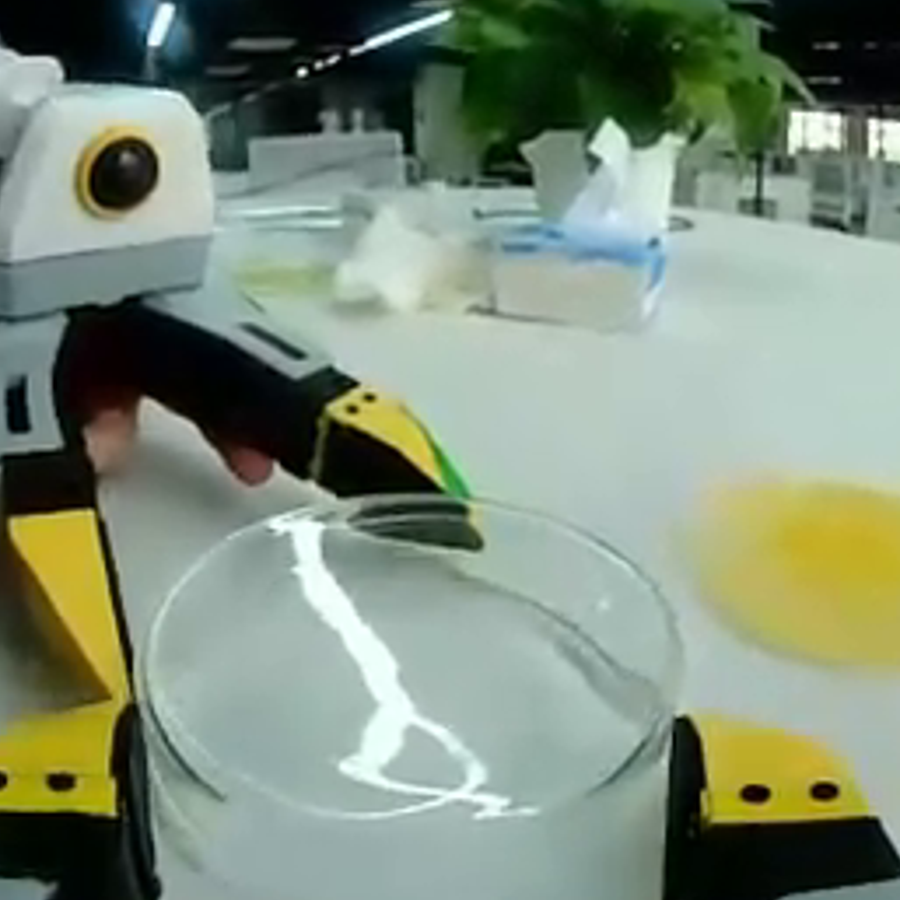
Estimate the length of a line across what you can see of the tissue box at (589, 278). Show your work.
Real size ~ 10.9 cm
Opposite edges: (491, 265), (661, 288)
Size in pixels = sqrt((661 - 491)**2 + (288 - 265)**2) = 172 px
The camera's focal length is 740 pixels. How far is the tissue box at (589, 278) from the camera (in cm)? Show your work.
Distance from the camera = focal length * real size / size in pixels = 740 * 10.9 / 172 = 46.9 cm
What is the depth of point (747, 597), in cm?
17.7
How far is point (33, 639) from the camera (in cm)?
15.9
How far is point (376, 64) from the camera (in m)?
5.376
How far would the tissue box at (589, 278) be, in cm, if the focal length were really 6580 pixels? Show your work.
Distance from the camera = focal length * real size / size in pixels = 6580 * 10.9 / 172 = 417.0 cm
